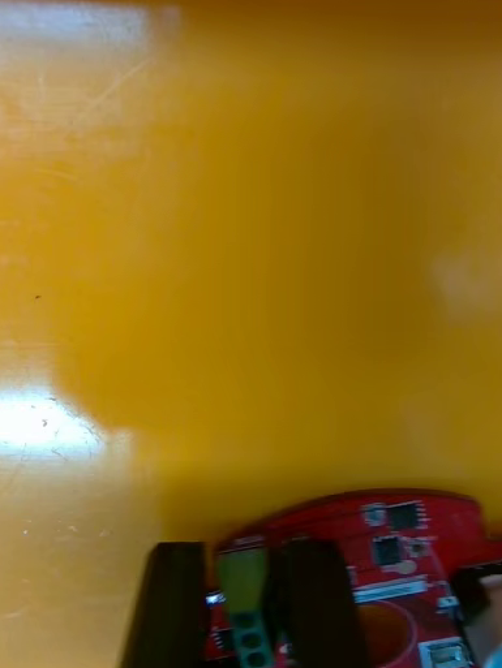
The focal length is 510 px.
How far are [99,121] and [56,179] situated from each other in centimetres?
1.0

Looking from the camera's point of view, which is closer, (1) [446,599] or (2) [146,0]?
(2) [146,0]

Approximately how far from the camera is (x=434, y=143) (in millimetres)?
71

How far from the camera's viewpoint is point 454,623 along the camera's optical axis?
0.354 ft

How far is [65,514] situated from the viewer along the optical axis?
102mm

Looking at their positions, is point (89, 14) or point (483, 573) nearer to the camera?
point (89, 14)

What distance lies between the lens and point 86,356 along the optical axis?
85mm

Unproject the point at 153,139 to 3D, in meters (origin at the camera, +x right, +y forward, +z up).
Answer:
(-0.013, 0.069, 0.027)

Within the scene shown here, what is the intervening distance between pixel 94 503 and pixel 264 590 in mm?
37

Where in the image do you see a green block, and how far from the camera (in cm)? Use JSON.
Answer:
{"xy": [245, 589], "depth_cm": 9.8}

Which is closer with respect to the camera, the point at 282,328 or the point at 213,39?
the point at 213,39

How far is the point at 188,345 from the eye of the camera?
0.09 metres

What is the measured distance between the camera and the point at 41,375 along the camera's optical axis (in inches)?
3.40

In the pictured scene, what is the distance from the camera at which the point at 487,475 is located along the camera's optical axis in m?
0.10

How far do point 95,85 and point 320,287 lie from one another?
1.69 inches

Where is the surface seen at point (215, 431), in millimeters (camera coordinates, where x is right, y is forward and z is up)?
(-6, 94, -18)

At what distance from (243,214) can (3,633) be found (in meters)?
0.11

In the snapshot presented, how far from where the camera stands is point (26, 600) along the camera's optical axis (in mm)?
116
